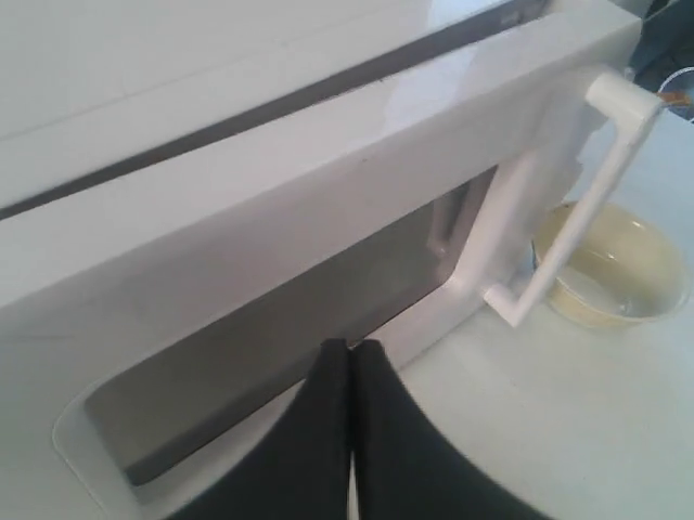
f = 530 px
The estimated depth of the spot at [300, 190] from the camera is 0.167 m.
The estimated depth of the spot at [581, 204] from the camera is 0.300 m.
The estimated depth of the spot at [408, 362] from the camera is 0.416 m.
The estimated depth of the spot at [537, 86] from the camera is 0.220 m.
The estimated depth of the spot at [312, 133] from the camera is 0.177 m.
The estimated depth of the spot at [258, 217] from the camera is 0.161 m.
